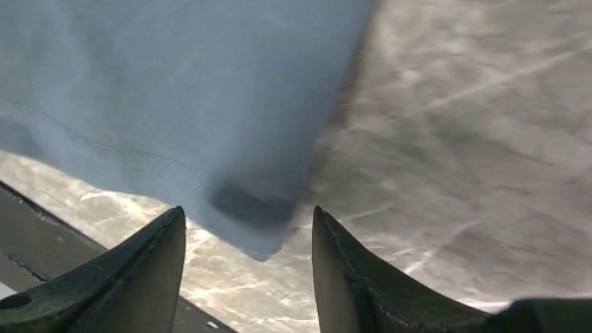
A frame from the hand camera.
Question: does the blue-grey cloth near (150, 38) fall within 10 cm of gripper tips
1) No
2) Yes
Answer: 2

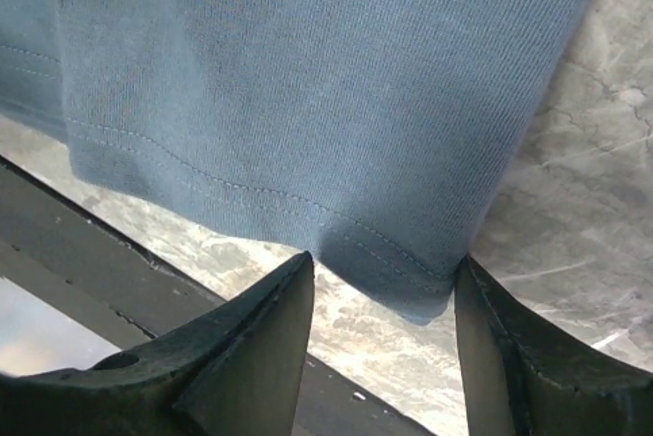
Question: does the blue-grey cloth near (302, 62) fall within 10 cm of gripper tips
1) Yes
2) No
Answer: 1

